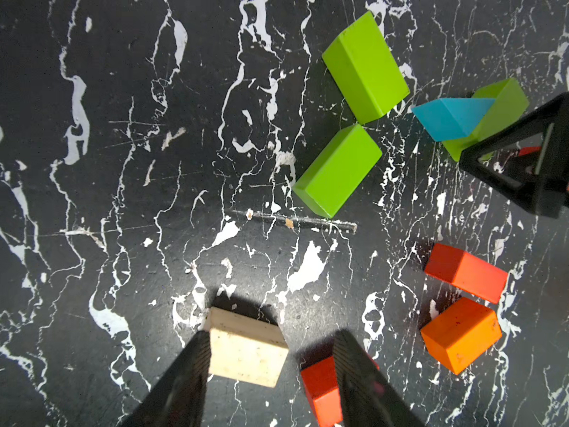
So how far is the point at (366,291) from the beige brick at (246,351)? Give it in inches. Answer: 4.6 in
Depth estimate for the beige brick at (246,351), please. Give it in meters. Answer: 0.163 m
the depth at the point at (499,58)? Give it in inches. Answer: 9.1 in
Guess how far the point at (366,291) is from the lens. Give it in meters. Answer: 0.220 m
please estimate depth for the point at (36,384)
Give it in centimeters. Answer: 15.5 cm
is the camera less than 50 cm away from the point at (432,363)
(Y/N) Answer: Y
